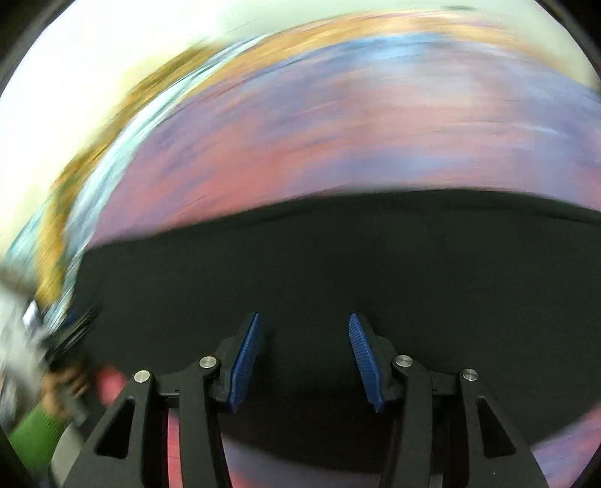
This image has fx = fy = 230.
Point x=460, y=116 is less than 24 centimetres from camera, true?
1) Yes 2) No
1
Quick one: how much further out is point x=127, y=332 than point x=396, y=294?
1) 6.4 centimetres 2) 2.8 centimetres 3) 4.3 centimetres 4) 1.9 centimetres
1
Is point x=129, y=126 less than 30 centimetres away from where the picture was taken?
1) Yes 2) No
2
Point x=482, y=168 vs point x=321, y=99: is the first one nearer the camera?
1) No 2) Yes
2
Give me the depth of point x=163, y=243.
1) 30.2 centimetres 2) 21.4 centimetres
2
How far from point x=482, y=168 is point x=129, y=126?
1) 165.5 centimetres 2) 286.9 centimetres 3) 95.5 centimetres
3
